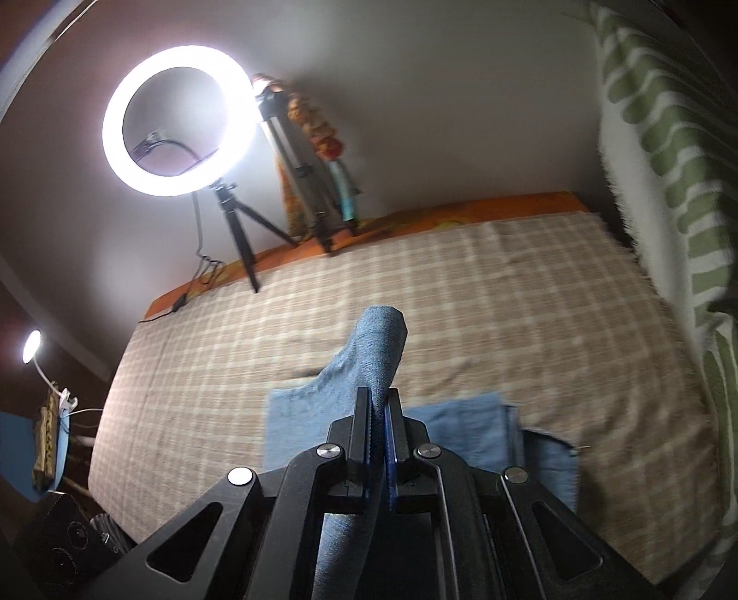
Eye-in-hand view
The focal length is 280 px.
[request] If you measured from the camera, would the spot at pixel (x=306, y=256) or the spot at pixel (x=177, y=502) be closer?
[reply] the spot at pixel (x=177, y=502)
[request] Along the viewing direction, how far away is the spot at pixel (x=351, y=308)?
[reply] 38.7 centimeters
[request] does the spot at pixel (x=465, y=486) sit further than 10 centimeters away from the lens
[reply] no
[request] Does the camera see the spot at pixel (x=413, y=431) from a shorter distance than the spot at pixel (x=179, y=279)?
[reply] yes
